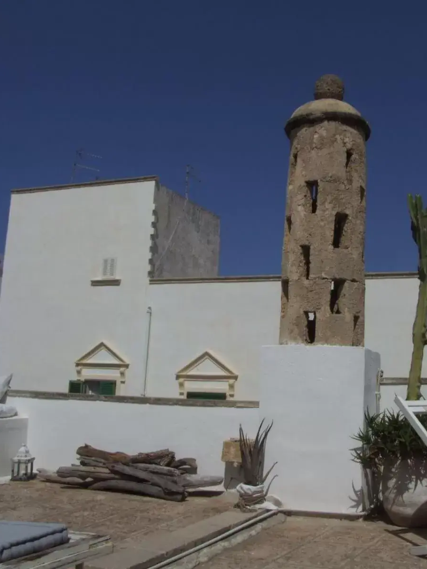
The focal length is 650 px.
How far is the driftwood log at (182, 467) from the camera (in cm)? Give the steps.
Endpoints: (170, 466), (197, 465)
True size ≈ 36.3 cm
Size in pixels = √((197 - 170)² + (466 - 465)²) = 27 px
Distance from the camera = focal length · true size / size in pixels = 650 · 36.3 / 27 = 873.9 cm
